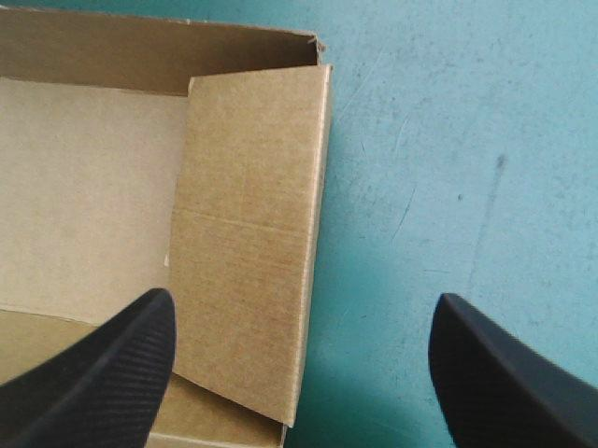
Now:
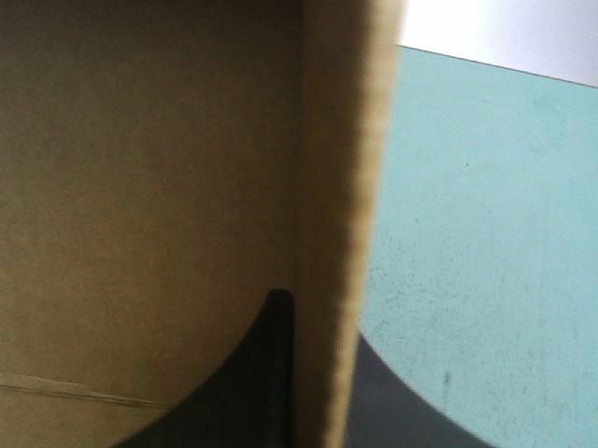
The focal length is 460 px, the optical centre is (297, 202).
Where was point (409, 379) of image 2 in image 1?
[452, 164]
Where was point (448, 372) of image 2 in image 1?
[502, 155]
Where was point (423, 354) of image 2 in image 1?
[473, 135]
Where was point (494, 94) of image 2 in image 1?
out of view
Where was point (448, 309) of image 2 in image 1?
[511, 81]
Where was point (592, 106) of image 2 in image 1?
out of view
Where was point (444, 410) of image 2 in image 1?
[493, 197]
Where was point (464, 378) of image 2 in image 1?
[524, 162]
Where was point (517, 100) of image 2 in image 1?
out of view
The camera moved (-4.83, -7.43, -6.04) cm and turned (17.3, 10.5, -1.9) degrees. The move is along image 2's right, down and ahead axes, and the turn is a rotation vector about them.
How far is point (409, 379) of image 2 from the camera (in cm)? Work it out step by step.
Match in image 1: (452, 164)
Lens distortion: small
Without the rotation = (452, 164) rotated by (-17.3, -10.5, 1.9) degrees = (363, 307)
Parallax in y = 307 - 379 = -72 px
Pixels from centre = 307 - 202 = 105 px
Depth = (focal length × move down - pixels from centre × move ahead) / parallax = (460 × (-7.43) - 105 × (-6.04)) / (-72) = (-3417.8 - (-634.2)) / (-72) = -2783.6 / (-72) = 38.7 cm
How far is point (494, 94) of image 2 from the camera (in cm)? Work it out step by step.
Match in image 1: out of view, so can't triangulate
Depth ≈ 52.6 cm
